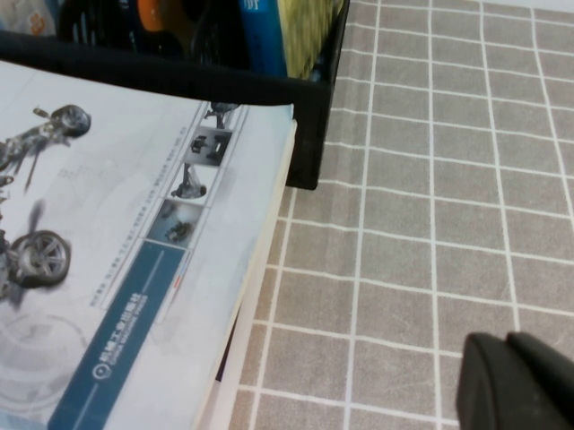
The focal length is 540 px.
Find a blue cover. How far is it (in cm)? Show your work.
Pixel: (262, 22)
Edges: (246, 41), (282, 35)
Size in pixels = sqrt((282 - 246)^2 + (41 - 35)^2) = 36 px
True size ≈ 2.5 cm
Depth = focal length * true size / size in pixels = 540 * 2.5 / 36 = 37.5 cm
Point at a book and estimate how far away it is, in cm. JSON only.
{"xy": [138, 194], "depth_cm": 28.1}
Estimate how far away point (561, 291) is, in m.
0.353
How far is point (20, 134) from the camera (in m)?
0.302
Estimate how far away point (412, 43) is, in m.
0.502
